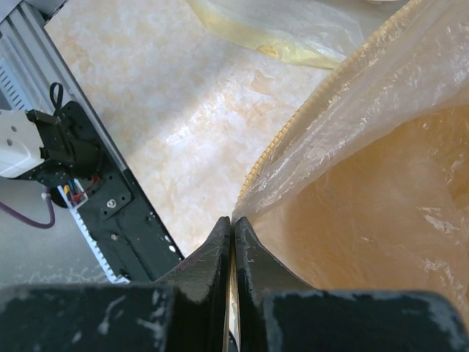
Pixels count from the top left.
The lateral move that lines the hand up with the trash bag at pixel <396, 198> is 14 cm to the right.
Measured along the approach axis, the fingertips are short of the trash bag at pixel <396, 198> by 8 cm.
